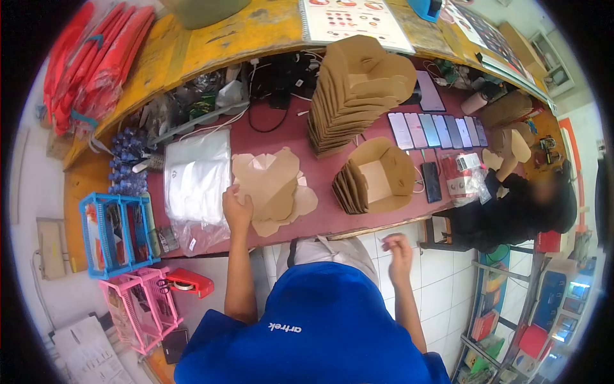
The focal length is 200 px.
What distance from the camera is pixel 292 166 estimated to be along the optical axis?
2.186 feet

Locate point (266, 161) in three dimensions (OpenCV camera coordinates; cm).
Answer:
(-15.5, -14.1, 66.5)

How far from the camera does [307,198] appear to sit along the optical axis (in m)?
0.67

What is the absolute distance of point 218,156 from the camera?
65.4cm

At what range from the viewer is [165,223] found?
66.0cm

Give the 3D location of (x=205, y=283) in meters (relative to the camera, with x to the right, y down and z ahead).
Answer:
(-0.424, 0.327, 0.656)

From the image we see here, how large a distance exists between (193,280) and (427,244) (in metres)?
1.52

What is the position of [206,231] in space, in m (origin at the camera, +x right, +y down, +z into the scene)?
(-0.395, 0.111, 0.667)

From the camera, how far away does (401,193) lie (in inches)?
14.52

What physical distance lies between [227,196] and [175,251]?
0.42 metres

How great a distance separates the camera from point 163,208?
2.175 ft

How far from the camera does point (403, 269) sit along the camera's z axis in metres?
0.38

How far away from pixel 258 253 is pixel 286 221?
75.1 centimetres

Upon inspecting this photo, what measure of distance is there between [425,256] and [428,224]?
0.38 m

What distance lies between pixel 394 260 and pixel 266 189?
1.518ft

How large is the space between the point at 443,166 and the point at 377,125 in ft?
1.07

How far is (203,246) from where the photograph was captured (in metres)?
0.67

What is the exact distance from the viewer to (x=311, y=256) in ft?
1.57
